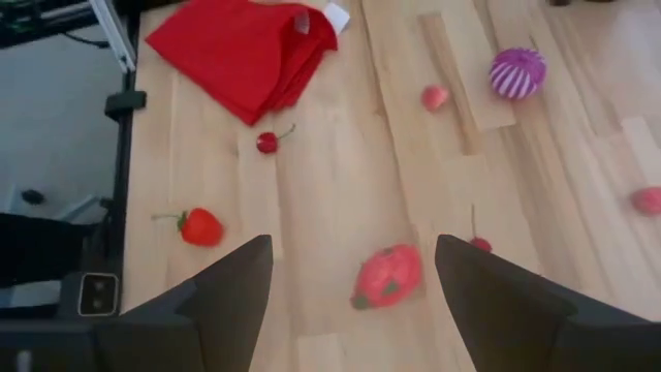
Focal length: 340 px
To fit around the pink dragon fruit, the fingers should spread 6cm.
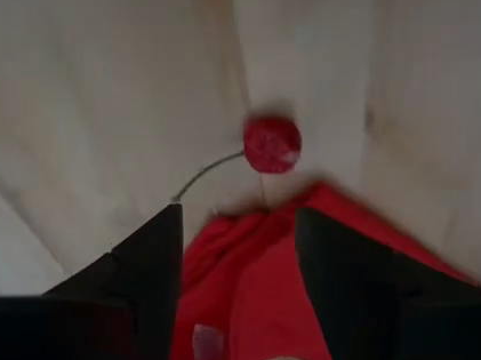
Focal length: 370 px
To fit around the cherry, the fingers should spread 2cm.
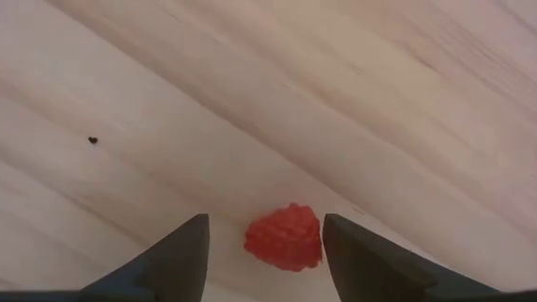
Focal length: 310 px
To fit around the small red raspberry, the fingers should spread 3cm.
